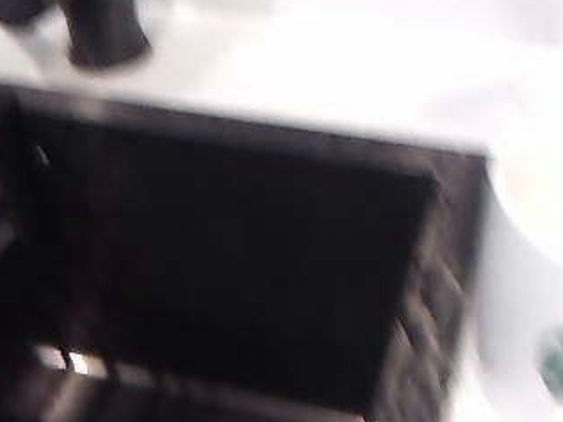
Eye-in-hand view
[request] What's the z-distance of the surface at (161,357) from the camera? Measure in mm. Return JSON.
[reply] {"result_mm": 523}
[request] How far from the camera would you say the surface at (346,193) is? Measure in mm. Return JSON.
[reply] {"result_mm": 398}
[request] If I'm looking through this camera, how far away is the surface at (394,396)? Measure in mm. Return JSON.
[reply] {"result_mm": 287}
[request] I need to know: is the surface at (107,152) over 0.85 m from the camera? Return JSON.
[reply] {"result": false}
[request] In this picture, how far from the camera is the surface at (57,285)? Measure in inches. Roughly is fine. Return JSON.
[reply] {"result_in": 20}
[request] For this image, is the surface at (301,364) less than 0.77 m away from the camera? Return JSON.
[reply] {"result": true}
